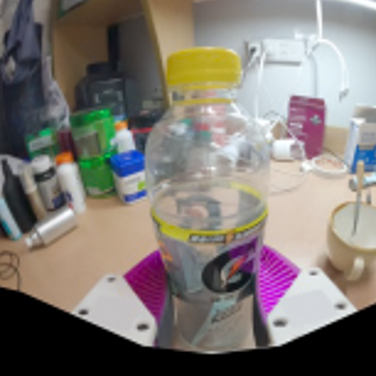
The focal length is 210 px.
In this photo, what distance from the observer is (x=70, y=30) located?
49.5 centimetres

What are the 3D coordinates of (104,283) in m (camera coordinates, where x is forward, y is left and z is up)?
(0.094, 0.043, -0.049)

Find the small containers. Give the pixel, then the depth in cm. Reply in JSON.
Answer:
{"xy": [104, 151], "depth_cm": 39.7}

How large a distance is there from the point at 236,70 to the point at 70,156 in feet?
1.341

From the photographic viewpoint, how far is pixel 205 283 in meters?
0.095

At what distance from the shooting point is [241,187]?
7.8 cm

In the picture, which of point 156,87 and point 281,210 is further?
point 156,87

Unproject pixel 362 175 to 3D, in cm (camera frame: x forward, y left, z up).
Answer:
(21.2, -22.6, 0.8)

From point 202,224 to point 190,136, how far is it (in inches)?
1.30

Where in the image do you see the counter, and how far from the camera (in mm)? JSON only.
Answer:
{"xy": [84, 254], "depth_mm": 295}

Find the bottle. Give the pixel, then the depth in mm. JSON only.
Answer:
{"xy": [207, 192], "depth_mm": 77}

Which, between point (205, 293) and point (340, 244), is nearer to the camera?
point (205, 293)

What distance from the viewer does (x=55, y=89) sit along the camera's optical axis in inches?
20.57

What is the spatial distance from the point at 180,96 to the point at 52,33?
2.377ft

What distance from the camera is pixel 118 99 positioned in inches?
21.94

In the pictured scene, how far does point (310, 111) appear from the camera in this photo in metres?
0.444

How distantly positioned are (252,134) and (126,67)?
932 mm

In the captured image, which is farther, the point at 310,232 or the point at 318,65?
the point at 318,65

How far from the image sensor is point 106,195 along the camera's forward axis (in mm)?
435

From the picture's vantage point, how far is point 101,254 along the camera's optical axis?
0.972 feet
